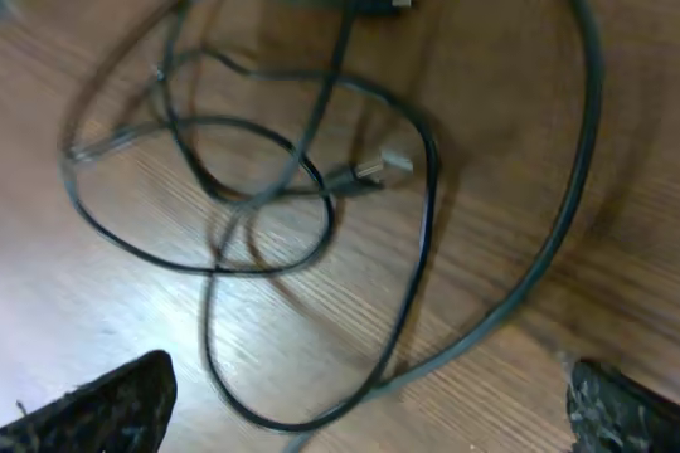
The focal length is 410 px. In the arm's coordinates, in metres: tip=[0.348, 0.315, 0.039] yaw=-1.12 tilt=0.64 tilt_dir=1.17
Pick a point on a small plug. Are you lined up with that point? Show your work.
Small plug: at (382, 164)
Spot straight below the gripper: (439, 332)
Error right in the picture ≈ -0.021 m
Error up in the picture ≈ 0.059 m
Picture right, in the arm's axes = (cos(yaw), sin(yaw)) = (cos(-1.12), sin(-1.12)) = (0.436, -0.900)
Picture up, in the arm's axes = (-sin(yaw), cos(yaw)) = (0.900, 0.436)
Move = error right * picture right + error up * picture up = -0.021 * (0.436, -0.900) + 0.059 * (0.900, 0.436) = (0.044, 0.045) m
Target = tip + move = (0.348, 0.315) + (0.044, 0.045) = (0.392, 0.360) m
Length of the move = sqrt(0.044^2 + 0.045^2) = 0.063 m
Lined up (within 0.02 m)? 0.063 >= 0.02, so no
